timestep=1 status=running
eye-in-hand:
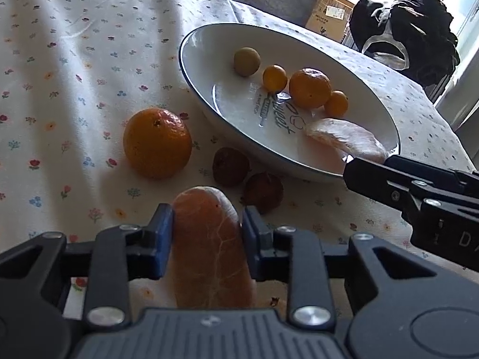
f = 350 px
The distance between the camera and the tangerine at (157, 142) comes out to 8.0 inches.
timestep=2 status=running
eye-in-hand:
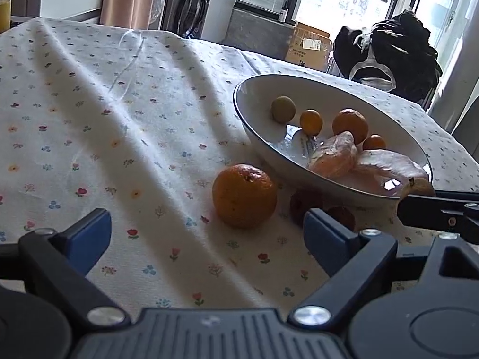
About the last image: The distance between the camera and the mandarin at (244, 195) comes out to 8.6 inches.
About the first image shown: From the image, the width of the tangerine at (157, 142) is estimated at 1.6 inches.
